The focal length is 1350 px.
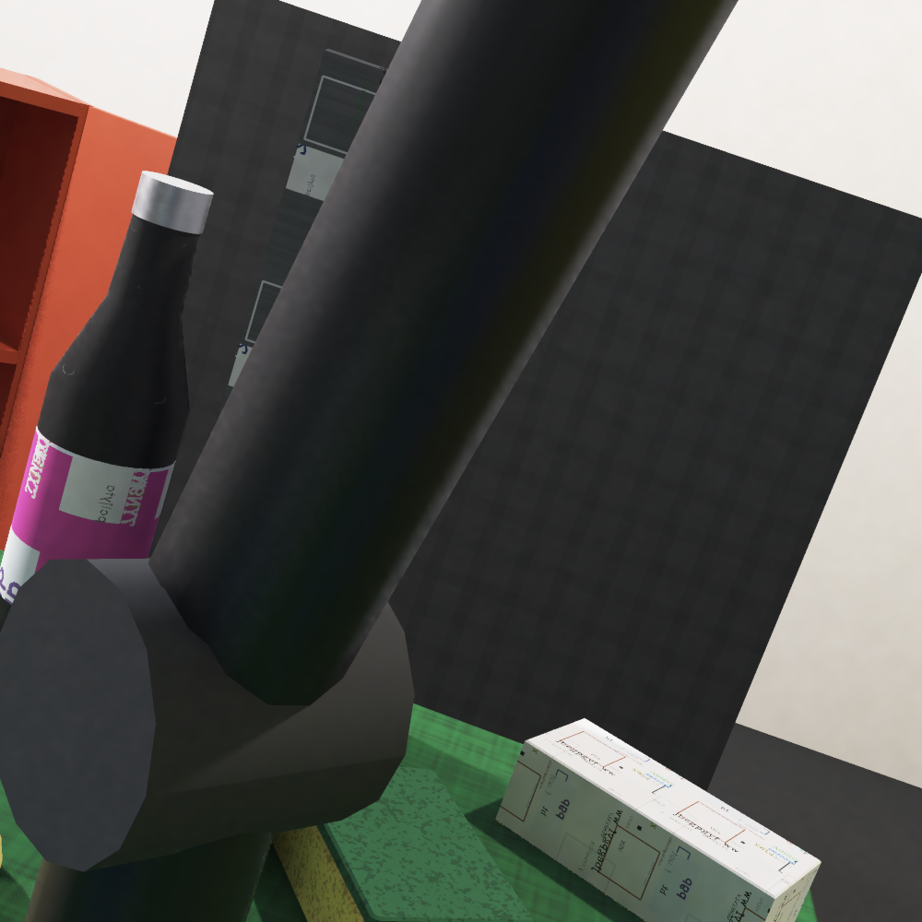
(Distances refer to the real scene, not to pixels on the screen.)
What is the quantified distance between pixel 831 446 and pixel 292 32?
0.49 meters

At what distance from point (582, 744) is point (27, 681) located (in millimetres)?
344

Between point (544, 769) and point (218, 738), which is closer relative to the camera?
point (218, 738)

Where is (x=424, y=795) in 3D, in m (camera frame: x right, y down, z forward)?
(-0.015, 0.135, 0.545)

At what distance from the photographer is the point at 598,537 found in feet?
3.36

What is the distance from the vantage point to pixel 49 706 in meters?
0.32

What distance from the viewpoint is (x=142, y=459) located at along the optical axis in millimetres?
565

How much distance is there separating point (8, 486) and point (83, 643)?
55.54 inches

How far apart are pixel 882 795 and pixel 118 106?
2158 mm

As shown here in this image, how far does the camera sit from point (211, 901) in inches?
13.31

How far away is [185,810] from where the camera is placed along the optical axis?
308 millimetres

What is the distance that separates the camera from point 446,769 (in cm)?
65.3

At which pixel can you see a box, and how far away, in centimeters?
(649, 833), 57.6 centimeters

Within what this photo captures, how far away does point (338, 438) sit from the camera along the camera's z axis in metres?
0.28

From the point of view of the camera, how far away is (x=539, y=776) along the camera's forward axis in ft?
1.99

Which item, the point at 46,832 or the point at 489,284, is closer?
the point at 489,284

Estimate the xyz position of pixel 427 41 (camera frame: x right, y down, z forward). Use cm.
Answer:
(-0.7, -8.1, 26.2)

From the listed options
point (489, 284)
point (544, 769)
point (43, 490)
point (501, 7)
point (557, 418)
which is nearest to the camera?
point (501, 7)
